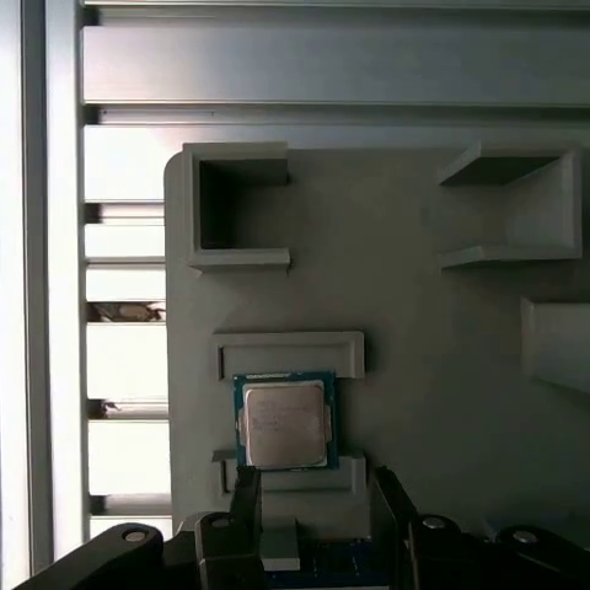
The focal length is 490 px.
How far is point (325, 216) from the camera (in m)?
0.190
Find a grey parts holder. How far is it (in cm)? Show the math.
Location: (525, 187)
Edge pixels: (442, 206), (580, 202)
Apparent size = √((580 − 442)² + (206 − 202)²) = 138 px
Physical size ≈ 5.0 cm
Distance = focal length × physical size / apparent size = 490 × 5.0 / 138 = 17.8 cm
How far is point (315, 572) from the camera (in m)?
0.175
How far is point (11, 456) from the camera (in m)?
0.197
